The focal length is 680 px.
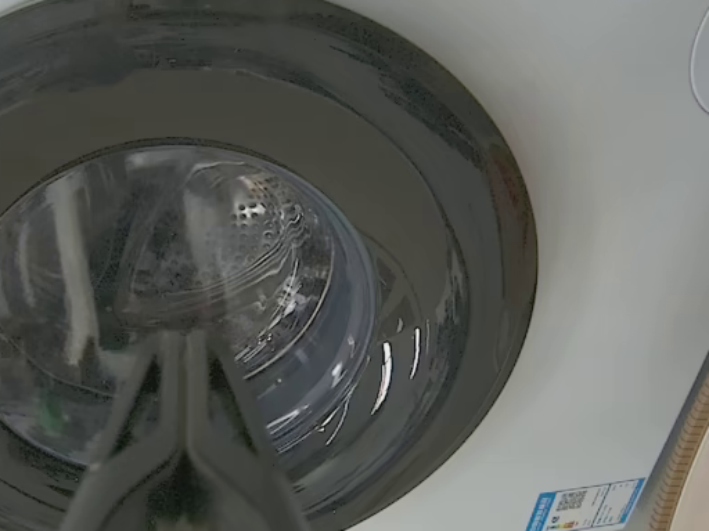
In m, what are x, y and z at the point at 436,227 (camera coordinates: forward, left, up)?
(0.480, -0.052, 0.025)

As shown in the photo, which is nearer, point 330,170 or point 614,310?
point 330,170

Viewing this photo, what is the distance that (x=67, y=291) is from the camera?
1.589 ft

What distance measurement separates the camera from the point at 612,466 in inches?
28.54

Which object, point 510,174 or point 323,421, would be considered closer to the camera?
point 510,174

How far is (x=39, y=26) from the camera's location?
0.34 meters

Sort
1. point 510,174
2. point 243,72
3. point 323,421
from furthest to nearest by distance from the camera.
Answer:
point 323,421 → point 510,174 → point 243,72

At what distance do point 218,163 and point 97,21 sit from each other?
14.6cm

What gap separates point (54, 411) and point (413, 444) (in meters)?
0.30

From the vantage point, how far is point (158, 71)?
369mm

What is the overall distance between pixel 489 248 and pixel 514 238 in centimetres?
1.8

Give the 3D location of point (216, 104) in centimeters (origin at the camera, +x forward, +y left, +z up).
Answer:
(39.2, 7.9, 9.4)

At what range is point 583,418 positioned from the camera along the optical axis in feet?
2.21

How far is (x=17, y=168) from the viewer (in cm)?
37.7

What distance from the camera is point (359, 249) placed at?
1.640 feet

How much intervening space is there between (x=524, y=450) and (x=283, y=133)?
409mm

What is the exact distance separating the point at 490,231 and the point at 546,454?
291 mm

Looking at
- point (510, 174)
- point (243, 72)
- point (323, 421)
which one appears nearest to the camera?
point (243, 72)

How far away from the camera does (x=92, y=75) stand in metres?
0.36

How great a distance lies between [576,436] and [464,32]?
0.40 m

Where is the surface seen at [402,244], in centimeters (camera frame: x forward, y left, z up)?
(48.6, -3.0, 1.4)

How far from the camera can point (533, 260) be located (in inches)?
20.52

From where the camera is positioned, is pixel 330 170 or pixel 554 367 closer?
pixel 330 170
